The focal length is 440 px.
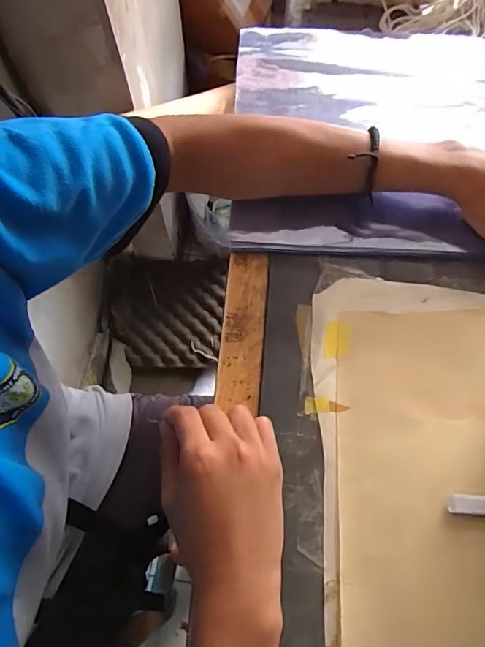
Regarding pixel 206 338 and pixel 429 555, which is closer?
pixel 429 555

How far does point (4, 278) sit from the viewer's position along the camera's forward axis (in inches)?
12.52

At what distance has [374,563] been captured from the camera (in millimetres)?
298

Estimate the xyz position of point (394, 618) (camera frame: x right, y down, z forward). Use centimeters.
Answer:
(10.0, 19.4, 28.8)

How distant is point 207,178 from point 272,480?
25.1 cm

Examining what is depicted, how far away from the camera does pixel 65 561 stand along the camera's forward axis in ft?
1.571

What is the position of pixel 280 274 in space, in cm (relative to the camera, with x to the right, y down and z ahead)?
(3.3, -4.3, 38.3)

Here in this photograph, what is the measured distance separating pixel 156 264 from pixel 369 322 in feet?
3.428

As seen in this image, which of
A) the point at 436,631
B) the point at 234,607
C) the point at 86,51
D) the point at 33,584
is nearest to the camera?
the point at 234,607

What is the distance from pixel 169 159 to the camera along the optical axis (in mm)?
355

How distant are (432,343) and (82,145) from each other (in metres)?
0.304

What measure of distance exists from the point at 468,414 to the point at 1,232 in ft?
1.152

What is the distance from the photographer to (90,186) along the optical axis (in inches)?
12.12

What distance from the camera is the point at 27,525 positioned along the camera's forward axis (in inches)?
13.79

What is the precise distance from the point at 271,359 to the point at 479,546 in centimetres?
19.4

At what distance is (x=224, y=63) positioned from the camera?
49.17 inches

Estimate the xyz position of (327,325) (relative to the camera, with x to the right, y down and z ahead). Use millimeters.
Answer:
(70, 2, 359)

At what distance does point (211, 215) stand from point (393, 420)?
0.889 meters

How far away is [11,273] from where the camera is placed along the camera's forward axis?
31.8cm

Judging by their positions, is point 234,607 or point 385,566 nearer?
point 234,607

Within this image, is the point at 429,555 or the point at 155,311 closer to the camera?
the point at 429,555

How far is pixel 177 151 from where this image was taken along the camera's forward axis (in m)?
0.362

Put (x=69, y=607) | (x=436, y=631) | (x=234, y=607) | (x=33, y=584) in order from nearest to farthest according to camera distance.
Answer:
(x=234, y=607), (x=436, y=631), (x=33, y=584), (x=69, y=607)
